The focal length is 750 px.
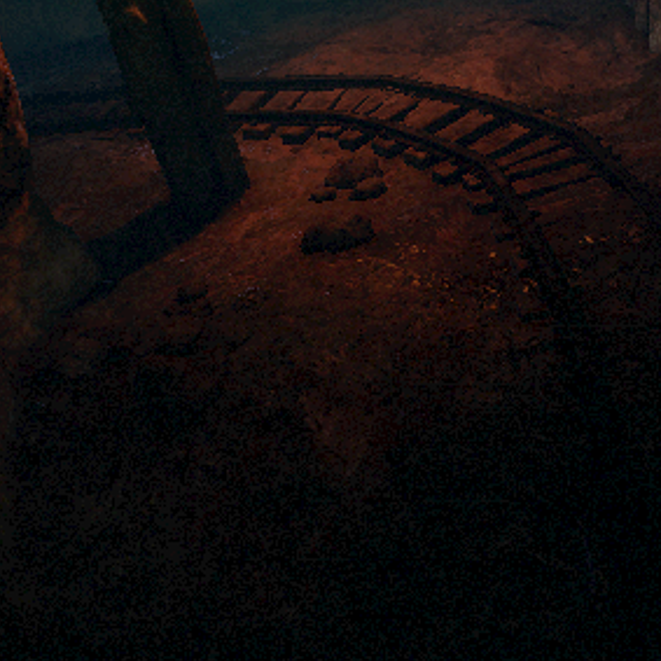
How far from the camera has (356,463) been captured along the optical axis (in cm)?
348

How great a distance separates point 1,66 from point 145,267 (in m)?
1.61

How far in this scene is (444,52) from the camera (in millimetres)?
6983

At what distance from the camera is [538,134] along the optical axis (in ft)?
17.6

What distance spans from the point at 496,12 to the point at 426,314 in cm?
491

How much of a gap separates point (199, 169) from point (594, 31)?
13.0 feet

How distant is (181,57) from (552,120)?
8.56 feet

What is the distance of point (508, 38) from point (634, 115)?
1.77 metres

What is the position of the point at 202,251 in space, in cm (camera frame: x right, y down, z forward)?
(-84, -57, 530)

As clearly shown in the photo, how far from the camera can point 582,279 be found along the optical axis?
390 centimetres

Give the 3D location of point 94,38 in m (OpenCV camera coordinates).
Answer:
(-3.02, -3.88, 10.15)

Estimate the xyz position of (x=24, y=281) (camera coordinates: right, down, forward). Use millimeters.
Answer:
(-1768, -323, 4805)

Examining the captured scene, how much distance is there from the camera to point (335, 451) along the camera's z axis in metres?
3.56

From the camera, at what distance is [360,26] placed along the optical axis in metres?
7.84

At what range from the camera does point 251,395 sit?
12.8ft

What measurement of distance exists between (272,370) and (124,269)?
190 centimetres

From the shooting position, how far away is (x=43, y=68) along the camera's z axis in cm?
941

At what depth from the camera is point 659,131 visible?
5170mm
